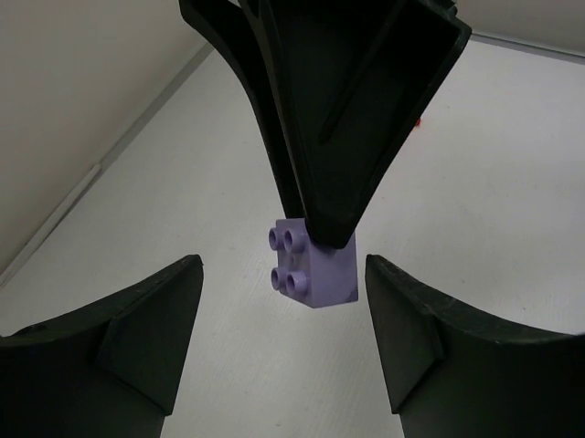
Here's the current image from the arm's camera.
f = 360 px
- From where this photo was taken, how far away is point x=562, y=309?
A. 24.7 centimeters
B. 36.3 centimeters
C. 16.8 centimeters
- B
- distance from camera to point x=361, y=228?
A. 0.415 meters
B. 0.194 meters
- A
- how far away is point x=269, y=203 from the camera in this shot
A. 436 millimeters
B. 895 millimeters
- A
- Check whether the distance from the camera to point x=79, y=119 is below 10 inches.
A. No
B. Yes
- A
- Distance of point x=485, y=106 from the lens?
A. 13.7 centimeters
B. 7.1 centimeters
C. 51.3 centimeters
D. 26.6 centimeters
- C
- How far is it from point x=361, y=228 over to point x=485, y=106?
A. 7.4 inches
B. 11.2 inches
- B
